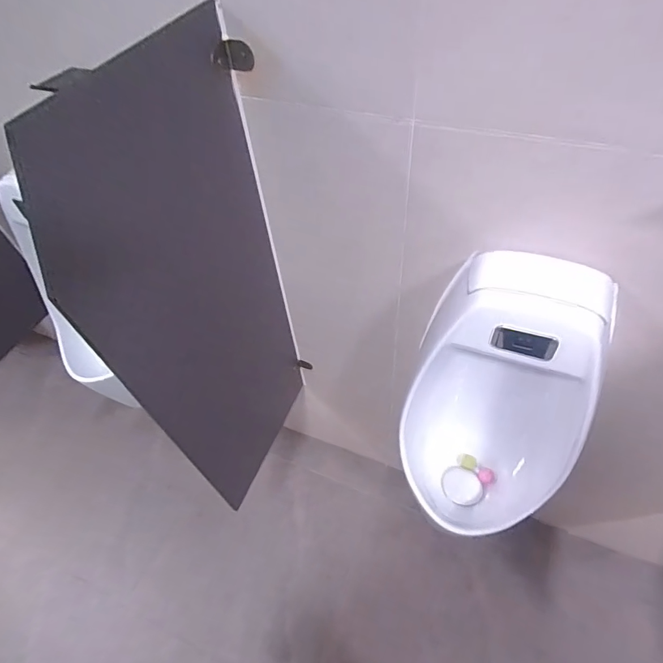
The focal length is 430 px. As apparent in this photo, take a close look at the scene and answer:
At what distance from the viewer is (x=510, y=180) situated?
2.004 feet

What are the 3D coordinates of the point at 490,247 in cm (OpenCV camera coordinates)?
(25.1, -13.3, 68.3)

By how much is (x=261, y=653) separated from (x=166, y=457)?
817 millimetres

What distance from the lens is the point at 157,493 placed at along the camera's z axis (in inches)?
64.35

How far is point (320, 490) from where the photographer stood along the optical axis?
150.1 cm

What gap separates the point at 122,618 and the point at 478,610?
1143mm

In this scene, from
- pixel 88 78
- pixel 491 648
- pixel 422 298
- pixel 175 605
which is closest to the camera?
pixel 88 78

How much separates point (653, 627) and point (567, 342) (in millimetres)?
1170

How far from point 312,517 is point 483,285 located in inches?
44.93

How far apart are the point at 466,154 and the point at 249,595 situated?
140.9 cm

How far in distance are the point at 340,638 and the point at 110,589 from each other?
811 mm

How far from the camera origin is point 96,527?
155.9 centimetres

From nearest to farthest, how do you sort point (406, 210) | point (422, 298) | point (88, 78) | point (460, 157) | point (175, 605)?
point (88, 78) → point (460, 157) → point (406, 210) → point (422, 298) → point (175, 605)

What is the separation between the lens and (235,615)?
4.330 ft

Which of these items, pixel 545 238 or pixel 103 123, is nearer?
pixel 103 123

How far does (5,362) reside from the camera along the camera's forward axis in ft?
5.387

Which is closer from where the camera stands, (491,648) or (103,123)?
(103,123)

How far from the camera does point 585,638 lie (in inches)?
46.93

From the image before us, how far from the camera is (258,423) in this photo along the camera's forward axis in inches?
43.32

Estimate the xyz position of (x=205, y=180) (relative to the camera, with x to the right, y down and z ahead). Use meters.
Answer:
(-0.195, -0.233, 0.677)

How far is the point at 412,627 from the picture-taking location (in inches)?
48.98

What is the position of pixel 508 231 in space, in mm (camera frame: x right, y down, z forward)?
(268, -151, 656)

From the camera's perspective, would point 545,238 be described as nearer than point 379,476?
Yes
